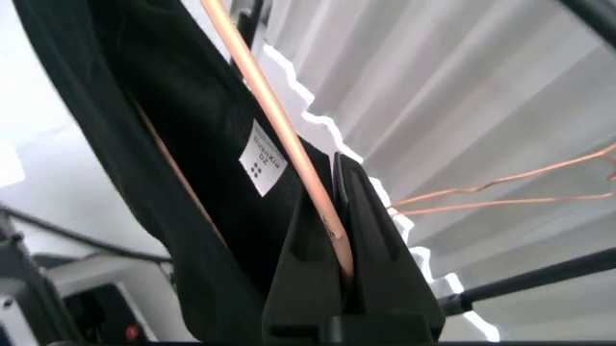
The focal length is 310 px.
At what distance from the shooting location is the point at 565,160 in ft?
2.885

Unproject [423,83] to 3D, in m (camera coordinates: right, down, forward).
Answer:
(0.437, -0.328, 1.160)

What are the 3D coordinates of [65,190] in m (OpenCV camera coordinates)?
(-0.808, 0.066, 1.042)

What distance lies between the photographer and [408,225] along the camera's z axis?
1.462 metres

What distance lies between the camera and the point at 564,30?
2.590ft

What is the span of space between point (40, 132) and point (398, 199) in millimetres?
1446

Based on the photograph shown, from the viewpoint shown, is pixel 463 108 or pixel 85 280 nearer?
pixel 85 280

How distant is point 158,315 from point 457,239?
1.114 metres

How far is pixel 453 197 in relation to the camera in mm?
1226

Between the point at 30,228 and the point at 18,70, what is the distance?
64.8 cm

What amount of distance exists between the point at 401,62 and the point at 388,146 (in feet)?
1.156

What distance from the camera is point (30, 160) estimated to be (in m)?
1.046

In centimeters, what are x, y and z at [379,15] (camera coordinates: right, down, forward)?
(27.9, -59.0, 118.2)

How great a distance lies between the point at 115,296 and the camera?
737 mm

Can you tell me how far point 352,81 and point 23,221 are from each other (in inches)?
51.39

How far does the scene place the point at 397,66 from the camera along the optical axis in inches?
47.77

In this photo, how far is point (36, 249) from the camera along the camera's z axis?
93.3 centimetres

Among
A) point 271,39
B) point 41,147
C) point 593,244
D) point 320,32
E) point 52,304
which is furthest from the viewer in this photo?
point 271,39

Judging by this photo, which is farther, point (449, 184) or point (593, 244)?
point (449, 184)

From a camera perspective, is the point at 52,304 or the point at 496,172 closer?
the point at 52,304

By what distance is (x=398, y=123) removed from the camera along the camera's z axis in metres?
1.292

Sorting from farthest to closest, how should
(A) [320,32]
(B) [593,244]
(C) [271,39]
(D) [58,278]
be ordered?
(C) [271,39]
(A) [320,32]
(B) [593,244]
(D) [58,278]

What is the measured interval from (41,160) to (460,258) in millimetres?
1620
